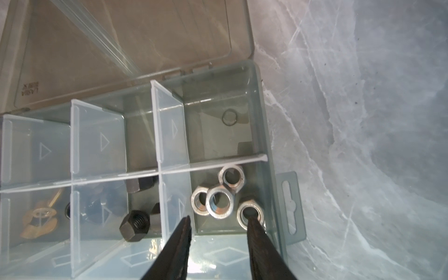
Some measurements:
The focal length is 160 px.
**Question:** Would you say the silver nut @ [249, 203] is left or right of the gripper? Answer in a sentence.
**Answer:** To reach the silver nut @ [249, 203], the hand has to go right.

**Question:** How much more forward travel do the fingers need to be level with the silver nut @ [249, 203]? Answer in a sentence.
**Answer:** The forward offset of the silver nut @ [249, 203] from the gripper's fingertips along the approach axis is 3.6 cm.

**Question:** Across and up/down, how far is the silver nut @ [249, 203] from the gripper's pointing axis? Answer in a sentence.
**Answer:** The sideways and vertical offset from the gripper's axis to the silver nut @ [249, 203] is 2.8 cm right and 2.4 cm down.

